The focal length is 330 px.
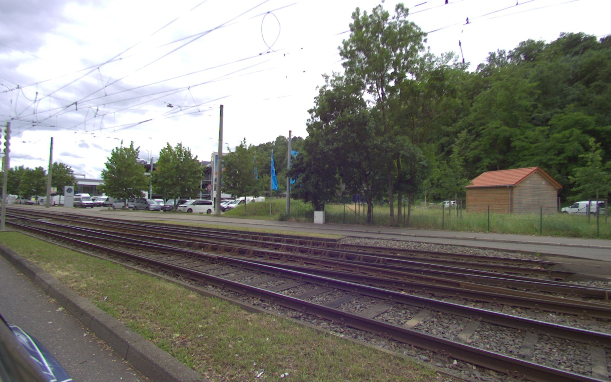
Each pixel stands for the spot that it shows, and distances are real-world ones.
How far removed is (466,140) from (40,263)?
59.7 metres

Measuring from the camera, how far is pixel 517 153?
5107 centimetres

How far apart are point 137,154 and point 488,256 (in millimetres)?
48050

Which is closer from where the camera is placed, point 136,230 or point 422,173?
point 136,230

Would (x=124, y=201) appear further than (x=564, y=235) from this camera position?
Yes

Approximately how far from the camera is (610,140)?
42.2m

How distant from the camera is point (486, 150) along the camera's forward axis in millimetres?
52510

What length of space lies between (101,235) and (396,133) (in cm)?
1962

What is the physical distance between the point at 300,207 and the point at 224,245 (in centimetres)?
2569

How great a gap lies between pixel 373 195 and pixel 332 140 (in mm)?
5156

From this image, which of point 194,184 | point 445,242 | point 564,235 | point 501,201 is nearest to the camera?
point 445,242

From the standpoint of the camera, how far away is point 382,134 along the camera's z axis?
74.6 ft

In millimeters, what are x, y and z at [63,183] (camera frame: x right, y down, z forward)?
(-44140, -1425, 59005)

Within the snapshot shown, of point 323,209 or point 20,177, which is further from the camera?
point 20,177

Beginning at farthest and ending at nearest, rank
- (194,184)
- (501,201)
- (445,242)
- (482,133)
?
(482,133) → (194,184) → (501,201) → (445,242)

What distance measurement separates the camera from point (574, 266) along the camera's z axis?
8.60 metres

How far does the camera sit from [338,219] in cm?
2778

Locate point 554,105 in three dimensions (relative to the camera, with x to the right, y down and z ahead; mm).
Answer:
(39794, -13255, 53139)

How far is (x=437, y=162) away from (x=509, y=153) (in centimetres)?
3725

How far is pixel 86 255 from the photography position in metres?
8.41

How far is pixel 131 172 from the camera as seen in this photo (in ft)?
154

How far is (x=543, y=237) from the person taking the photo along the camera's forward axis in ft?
57.8

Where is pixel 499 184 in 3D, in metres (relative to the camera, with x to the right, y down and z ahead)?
(18.85, -0.60, 32.33)
